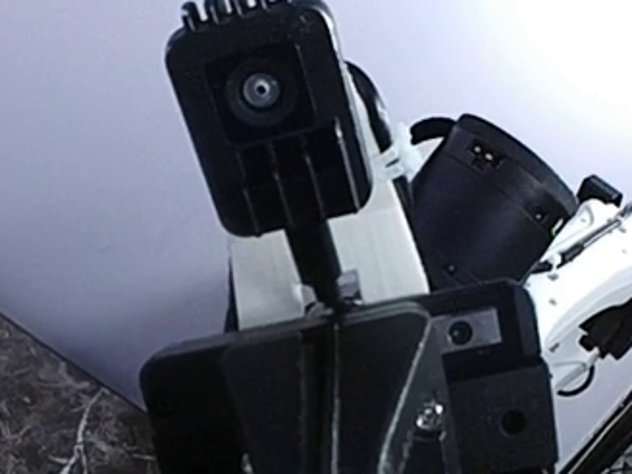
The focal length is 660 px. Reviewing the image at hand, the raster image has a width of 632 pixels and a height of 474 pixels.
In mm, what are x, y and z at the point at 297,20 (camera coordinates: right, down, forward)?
(-3, -45, 132)

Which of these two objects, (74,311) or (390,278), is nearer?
(390,278)

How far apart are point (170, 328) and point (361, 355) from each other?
0.620 metres

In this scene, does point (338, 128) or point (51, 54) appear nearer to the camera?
point (338, 128)

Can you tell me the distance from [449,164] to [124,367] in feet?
1.951

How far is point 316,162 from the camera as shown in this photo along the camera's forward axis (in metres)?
0.141

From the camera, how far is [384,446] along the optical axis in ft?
0.351

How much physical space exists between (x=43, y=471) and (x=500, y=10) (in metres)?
0.617

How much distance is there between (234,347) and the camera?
14.3 cm

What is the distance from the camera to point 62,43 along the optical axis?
67.2 centimetres

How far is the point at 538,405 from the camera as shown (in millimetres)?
155

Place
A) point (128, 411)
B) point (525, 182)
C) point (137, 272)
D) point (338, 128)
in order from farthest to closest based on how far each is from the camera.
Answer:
point (137, 272), point (128, 411), point (525, 182), point (338, 128)

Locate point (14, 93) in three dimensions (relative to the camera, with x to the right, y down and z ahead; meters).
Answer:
(-0.334, -0.170, 0.683)

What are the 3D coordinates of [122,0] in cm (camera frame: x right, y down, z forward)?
(-20.1, -25.8, 66.2)

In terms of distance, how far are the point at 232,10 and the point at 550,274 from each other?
276mm

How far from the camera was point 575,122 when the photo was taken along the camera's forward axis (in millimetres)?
663

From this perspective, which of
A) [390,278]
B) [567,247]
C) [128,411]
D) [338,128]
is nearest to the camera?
[338,128]

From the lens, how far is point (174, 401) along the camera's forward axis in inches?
6.25

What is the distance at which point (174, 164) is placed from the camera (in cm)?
69.0

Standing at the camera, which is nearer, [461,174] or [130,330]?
[461,174]

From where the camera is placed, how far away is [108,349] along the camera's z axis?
72.7cm

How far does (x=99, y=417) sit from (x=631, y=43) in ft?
2.215

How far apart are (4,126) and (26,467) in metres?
0.400
